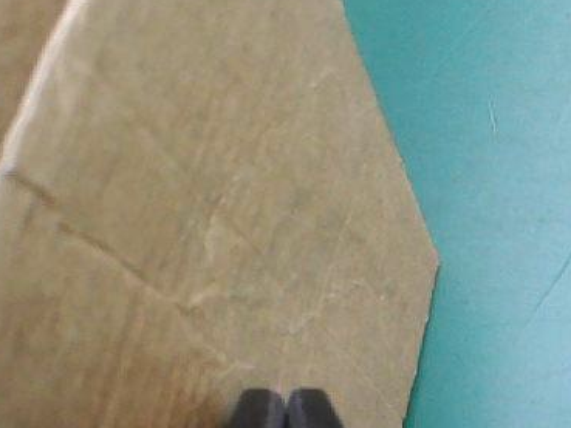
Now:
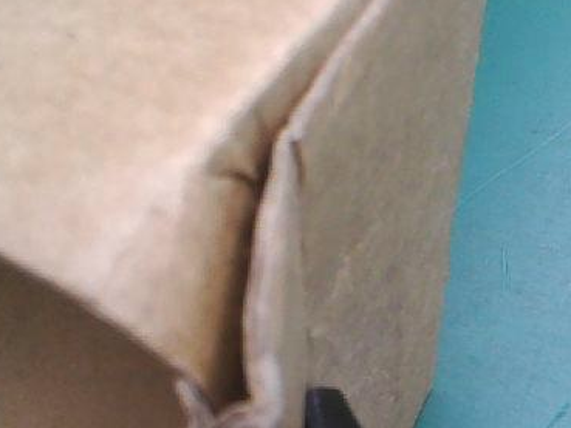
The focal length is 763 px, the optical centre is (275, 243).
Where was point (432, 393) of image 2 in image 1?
[442, 264]
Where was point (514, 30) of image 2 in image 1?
out of view
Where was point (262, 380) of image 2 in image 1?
moved
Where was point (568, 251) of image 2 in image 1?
[553, 87]
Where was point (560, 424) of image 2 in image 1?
out of view
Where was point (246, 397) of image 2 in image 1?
moved
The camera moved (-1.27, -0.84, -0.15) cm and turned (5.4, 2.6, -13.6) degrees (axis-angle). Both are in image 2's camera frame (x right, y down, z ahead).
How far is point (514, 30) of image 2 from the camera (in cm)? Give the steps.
Match in image 1: out of view, so can't triangulate
Depth ≈ 30.1 cm
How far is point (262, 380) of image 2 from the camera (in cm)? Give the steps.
Match in image 1: it moved, so can't triangulate
Depth ≈ 8.0 cm
